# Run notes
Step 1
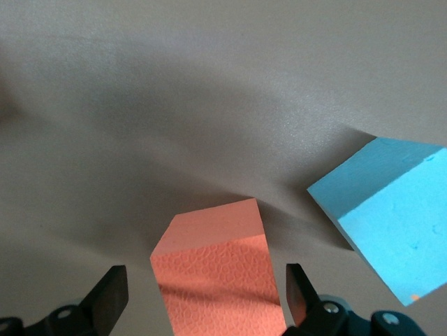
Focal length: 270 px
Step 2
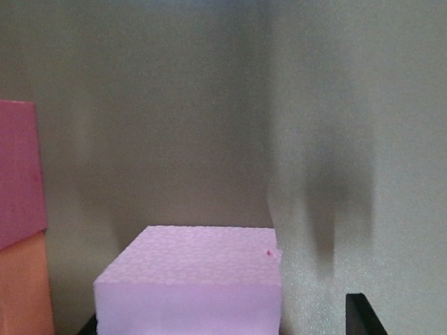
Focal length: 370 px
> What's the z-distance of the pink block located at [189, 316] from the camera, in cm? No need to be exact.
12 centimeters
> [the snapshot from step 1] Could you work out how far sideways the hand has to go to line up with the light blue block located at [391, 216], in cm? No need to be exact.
9 centimeters right
